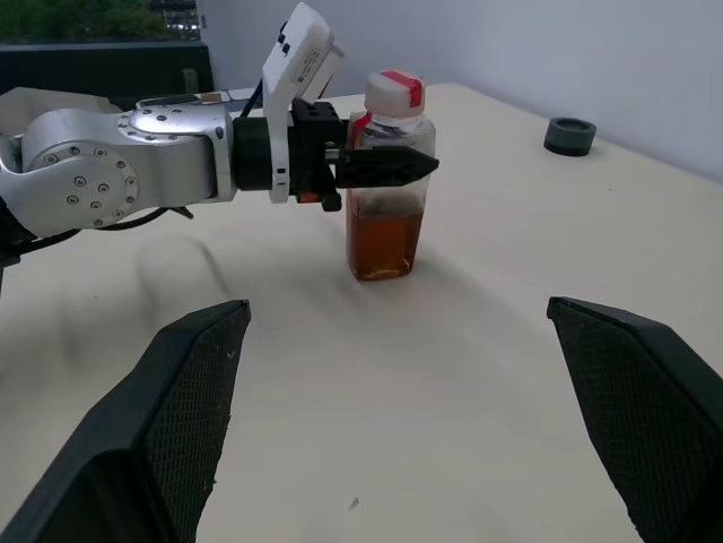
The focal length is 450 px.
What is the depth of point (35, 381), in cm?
28.7
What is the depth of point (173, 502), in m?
0.063
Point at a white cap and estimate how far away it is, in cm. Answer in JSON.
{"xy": [395, 93], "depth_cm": 27.2}
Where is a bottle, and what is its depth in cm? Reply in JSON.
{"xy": [385, 215], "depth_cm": 32.3}
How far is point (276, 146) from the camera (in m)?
0.281
